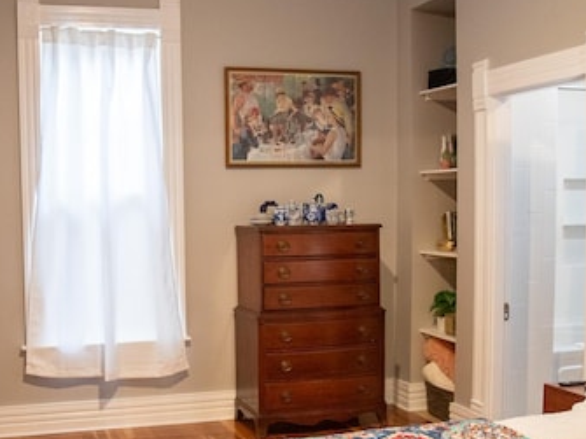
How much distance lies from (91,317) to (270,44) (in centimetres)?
204

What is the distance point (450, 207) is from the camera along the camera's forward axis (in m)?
5.44

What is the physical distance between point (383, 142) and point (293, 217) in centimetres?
97

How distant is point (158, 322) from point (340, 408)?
3.97 feet

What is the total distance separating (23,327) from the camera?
480cm

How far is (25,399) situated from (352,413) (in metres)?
1.95

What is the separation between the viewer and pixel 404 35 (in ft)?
17.9

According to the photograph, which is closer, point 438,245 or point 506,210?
point 506,210

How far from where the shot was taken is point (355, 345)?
4818 millimetres

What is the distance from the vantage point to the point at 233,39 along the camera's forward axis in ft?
17.0

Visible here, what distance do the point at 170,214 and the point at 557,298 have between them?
96.5 inches

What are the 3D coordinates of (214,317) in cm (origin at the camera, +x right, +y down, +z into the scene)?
(-50, 62, 516)

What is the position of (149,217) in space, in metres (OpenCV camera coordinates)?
(-0.87, -0.01, 4.96)

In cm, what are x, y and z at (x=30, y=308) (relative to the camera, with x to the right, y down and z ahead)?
(-154, 52, 475)

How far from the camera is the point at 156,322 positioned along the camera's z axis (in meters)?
4.96

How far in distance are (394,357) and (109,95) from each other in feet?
8.26

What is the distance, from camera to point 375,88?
5501mm

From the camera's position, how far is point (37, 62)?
4.77 m

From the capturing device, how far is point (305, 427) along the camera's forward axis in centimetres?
485
